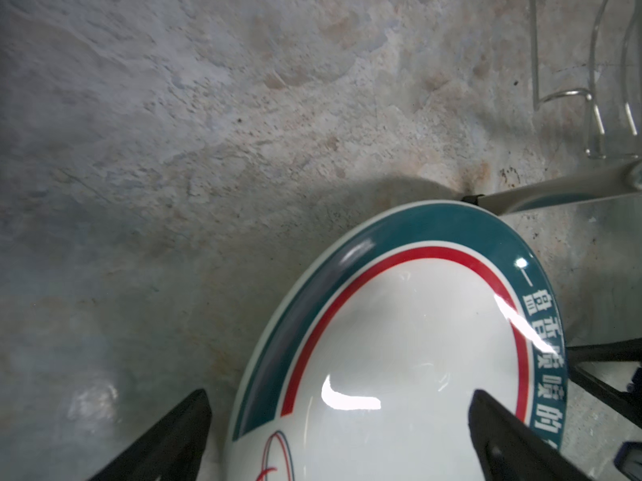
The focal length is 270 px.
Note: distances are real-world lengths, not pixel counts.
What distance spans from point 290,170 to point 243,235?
34 millimetres

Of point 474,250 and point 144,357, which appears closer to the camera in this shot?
point 144,357

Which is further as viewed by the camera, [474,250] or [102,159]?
[474,250]

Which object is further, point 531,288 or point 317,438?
point 531,288

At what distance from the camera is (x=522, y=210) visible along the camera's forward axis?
4.97 inches

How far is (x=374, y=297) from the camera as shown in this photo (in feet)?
0.405

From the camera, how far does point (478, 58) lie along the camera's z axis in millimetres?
165

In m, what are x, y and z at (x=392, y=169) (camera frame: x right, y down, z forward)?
(0.038, -0.035, 0.142)

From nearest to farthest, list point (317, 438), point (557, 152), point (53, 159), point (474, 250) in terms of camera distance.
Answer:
point (53, 159), point (317, 438), point (474, 250), point (557, 152)

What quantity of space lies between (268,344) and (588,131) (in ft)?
0.949

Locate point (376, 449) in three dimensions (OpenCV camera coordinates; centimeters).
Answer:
(2.7, 9.6, 12.9)

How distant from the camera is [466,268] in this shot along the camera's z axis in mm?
141

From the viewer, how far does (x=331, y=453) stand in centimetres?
11.9

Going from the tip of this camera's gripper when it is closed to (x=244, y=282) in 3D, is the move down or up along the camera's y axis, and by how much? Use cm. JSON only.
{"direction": "up", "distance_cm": 3.6}

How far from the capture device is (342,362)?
0.120 m

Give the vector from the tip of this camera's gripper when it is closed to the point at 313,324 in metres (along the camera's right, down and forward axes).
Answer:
(-0.009, -0.022, 0.013)

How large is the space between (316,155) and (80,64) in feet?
0.283

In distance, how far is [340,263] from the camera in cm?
10.4

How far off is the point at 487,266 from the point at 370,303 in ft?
0.241

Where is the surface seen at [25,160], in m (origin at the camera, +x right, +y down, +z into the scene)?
(-0.093, -0.024, 0.093)

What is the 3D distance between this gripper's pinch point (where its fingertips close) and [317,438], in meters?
0.037

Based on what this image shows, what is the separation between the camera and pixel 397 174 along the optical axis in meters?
0.143

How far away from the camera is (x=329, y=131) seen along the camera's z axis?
130mm

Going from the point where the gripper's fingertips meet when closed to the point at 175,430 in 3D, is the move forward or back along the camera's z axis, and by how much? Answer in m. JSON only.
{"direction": "back", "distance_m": 0.017}

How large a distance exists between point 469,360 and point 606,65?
0.270 metres

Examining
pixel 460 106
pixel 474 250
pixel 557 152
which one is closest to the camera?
pixel 474 250

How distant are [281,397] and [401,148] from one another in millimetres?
124
